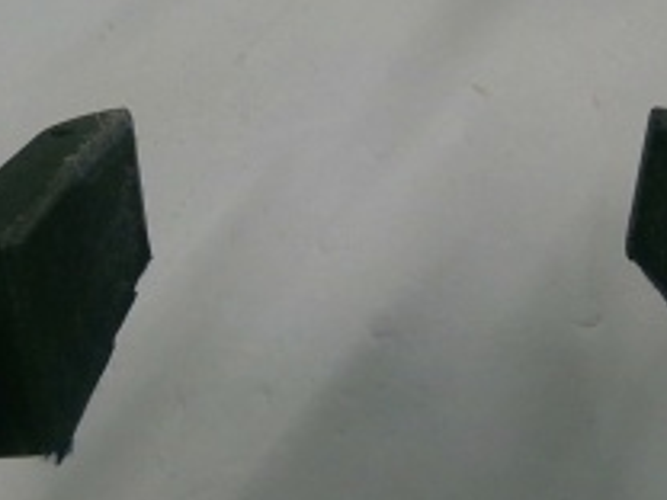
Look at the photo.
Judging by eye, the point at (472, 40) is 16 centimetres from the camera.
Judging by eye, the point at (235, 415) is 13 centimetres from the camera.
Judging by eye, the point at (46, 20) is 21 centimetres from the camera.
Judging by eye, the point at (40, 338) is 8 centimetres from the camera.
Judging by eye, the point at (594, 149) is 13 centimetres from the camera.
Judging by eye, the point at (347, 222) is 14 centimetres from the camera.
The distance between the lens and the point at (405, 181) is 14 centimetres.
As the crow flies, the point at (472, 40) to the point at (235, 415) is 10 centimetres.
